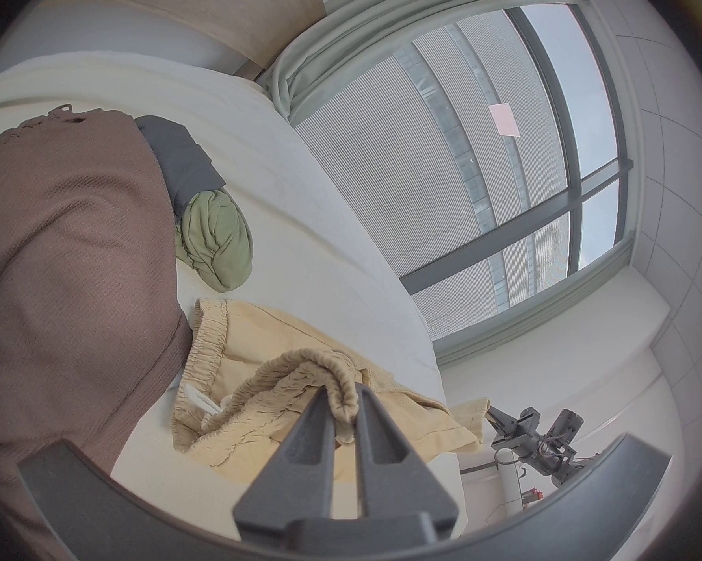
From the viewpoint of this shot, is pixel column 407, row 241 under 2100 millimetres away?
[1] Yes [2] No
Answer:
[1] Yes
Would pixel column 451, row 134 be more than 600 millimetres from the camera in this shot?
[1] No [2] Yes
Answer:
[2] Yes
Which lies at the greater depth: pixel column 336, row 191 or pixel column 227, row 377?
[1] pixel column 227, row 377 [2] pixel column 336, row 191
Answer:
[2] pixel column 336, row 191
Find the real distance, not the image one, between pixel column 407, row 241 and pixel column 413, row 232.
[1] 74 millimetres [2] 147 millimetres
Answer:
[1] 74 millimetres
